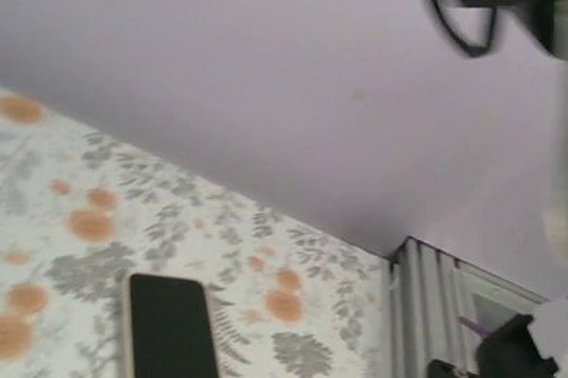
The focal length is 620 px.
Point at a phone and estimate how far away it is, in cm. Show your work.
Position in the image: (172, 371)
Endpoints: (124, 354), (215, 350)
Span in pixels = sqrt((215 - 124)**2 + (354 - 350)**2) = 91 px
Physical span ~ 7.2 cm
Distance = focal length * physical span / span in pixels = 620 * 7.2 / 91 = 49.1 cm
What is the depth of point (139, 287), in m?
0.521
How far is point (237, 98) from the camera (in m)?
0.718
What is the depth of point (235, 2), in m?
0.656
